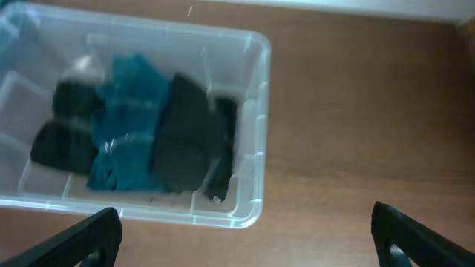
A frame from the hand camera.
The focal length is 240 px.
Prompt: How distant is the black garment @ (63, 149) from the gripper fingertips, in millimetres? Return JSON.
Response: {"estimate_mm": 383}

